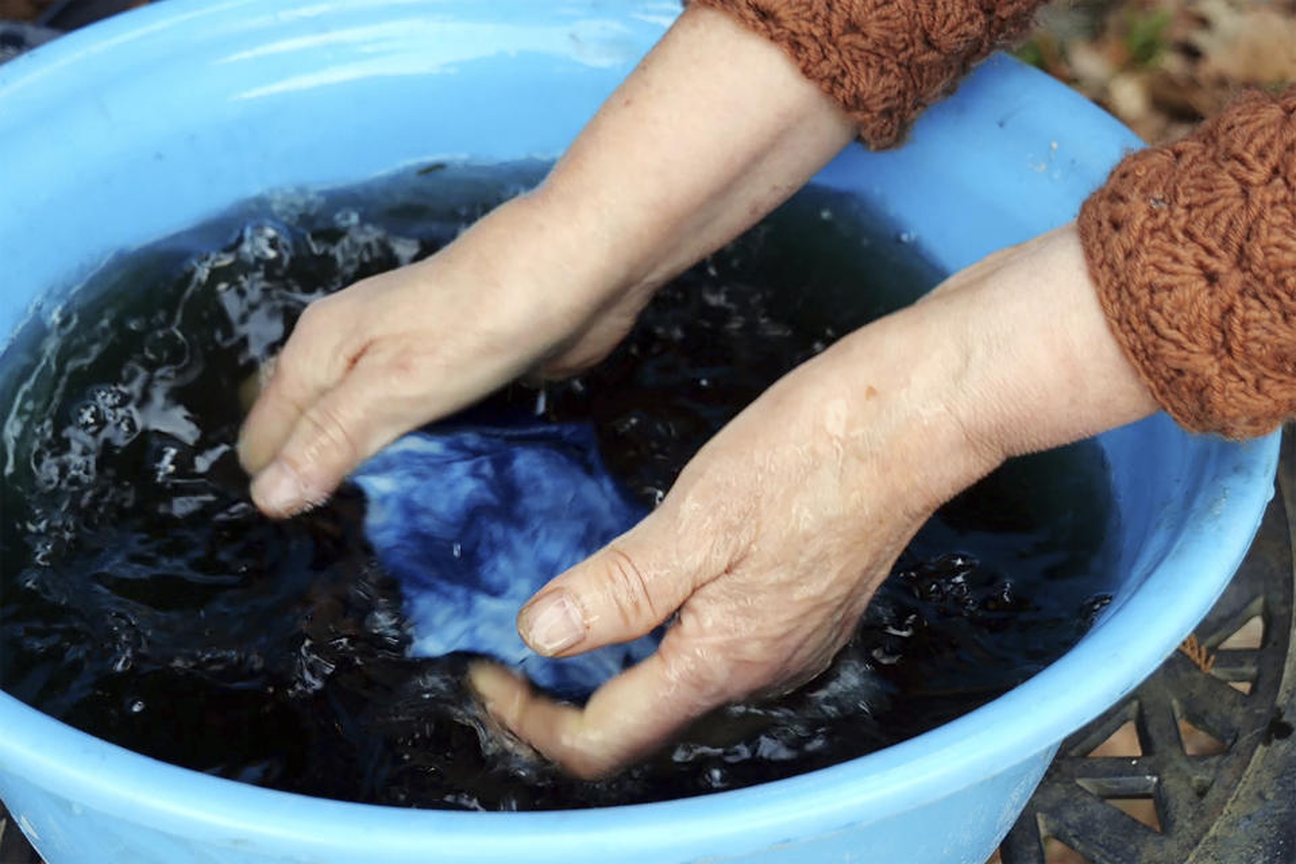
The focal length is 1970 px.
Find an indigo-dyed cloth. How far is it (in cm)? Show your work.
Pixel: (493, 537)
Edge pixels: (404, 438), (617, 670)
Apparent size = sqrt((617 - 404)^2 + (670 - 438)^2) = 315 px
Actual size: about 11.5 cm
Distance = focal length * actual size / apparent size = 1970 * 11.5 / 315 = 71.9 cm
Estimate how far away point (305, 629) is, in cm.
69.0
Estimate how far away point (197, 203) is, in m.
0.814
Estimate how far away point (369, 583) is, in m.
0.703
